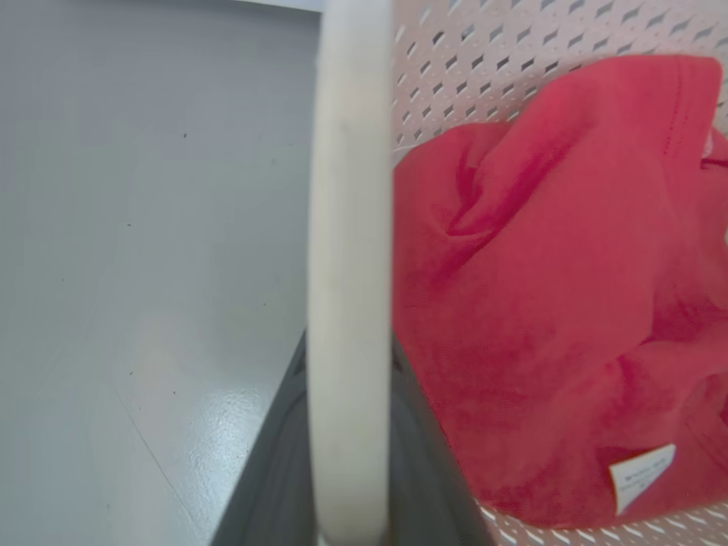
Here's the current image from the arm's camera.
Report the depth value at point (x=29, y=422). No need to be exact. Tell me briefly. The distance from the camera to point (x=29, y=422) is 7 inches.
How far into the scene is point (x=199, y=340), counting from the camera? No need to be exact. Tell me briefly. Looking through the camera, point (x=199, y=340) is about 8 inches away.
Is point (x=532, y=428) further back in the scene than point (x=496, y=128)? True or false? false
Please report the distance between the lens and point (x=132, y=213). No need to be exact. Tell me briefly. Looking through the camera, point (x=132, y=213) is about 8 inches away.
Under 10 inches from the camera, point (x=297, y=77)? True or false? true
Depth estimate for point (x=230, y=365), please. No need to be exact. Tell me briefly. The camera is separated from point (x=230, y=365) by 8 inches.
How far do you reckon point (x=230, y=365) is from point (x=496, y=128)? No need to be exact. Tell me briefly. The vector from point (x=230, y=365) to point (x=496, y=128) has a length of 7 inches.
